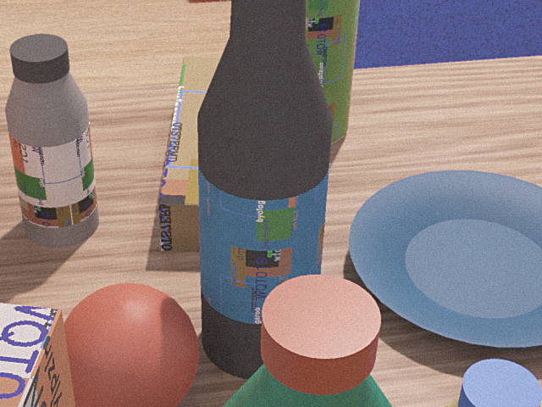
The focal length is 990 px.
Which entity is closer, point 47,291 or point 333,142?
point 47,291

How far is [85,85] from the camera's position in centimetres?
223.3

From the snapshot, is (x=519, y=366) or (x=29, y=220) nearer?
(x=519, y=366)

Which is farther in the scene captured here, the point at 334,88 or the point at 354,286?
the point at 334,88

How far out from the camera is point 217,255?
0.458 metres

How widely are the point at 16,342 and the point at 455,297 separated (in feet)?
1.016

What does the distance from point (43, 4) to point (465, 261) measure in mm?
2156

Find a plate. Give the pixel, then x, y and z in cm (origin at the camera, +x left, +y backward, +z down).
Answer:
[456, 254], at (-10.7, -57.4, 3.0)

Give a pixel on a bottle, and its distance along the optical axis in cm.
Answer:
(51, 144), 53.1 cm

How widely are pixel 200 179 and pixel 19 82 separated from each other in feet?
0.443

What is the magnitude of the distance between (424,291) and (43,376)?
29.9cm

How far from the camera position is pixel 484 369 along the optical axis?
38.5cm

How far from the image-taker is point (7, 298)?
0.540m

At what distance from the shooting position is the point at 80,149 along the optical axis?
54.4 cm

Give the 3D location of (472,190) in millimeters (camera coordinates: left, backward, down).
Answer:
(-125, -609, -8)

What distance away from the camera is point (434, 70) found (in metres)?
0.747

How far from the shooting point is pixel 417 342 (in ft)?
1.716

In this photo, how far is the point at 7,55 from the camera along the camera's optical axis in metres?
2.328

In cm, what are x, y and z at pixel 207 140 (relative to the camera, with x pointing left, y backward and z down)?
(2.7, -42.4, -2.7)
